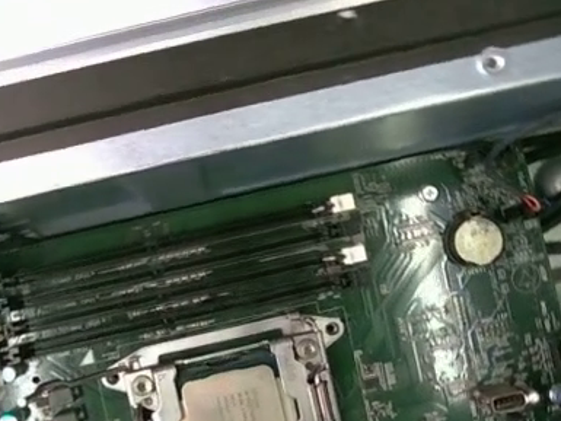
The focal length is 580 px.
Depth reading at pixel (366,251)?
246 mm
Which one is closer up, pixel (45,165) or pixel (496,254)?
Pixel (45,165)
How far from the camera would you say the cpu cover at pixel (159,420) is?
225 mm
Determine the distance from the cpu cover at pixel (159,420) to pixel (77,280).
67 mm
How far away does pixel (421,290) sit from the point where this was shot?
249 mm
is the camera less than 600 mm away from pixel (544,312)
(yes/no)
Yes
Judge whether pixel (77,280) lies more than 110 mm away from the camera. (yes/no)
Yes
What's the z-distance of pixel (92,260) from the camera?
233 mm
